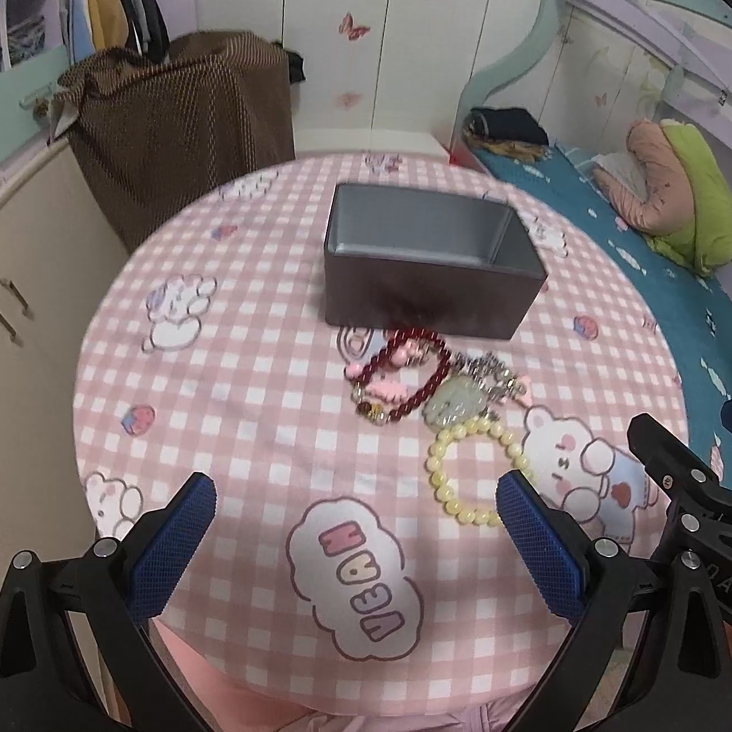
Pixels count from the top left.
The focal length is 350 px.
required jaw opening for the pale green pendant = 29 mm.
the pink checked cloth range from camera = 213 mm.
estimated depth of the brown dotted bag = 572 mm.
